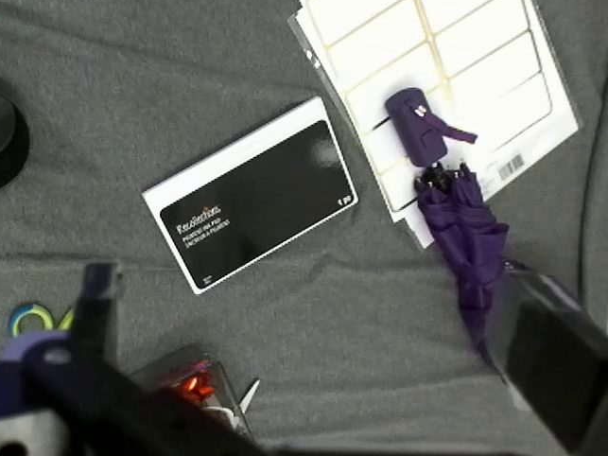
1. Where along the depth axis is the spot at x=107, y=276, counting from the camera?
Approx. 14.3 cm.
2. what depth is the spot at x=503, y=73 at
Approx. 76.6 cm.
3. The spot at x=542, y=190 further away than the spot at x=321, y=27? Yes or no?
Yes.
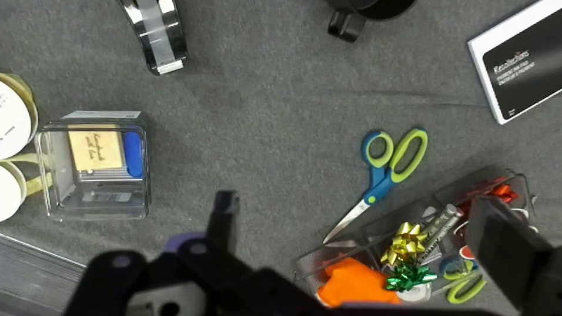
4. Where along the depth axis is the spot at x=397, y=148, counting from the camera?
Approx. 57.1 cm.
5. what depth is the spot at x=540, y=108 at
Approx. 58.2 cm.
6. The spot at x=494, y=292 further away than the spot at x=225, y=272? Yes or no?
Yes.
